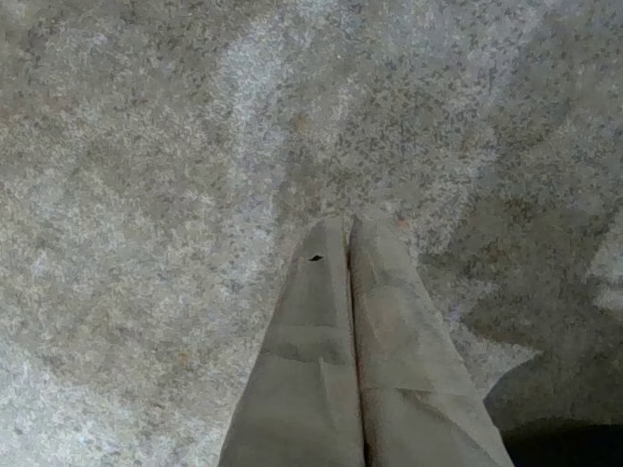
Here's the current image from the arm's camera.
The camera is separated from the spot at pixel (481, 297) by 46.2 cm.
From the spot at pixel (458, 61) to the spot at pixel (103, 15) it is 23.3 cm.
The spot at pixel (352, 29) lies at roughly 39.7 cm from the camera.
From the viewpoint of this photo, the spot at pixel (510, 287) is 45.8 cm away.
The spot at pixel (458, 61) sits 40.3 cm from the camera.
From the viewpoint of this photo, the spot at pixel (103, 15) is 39.5 cm away.
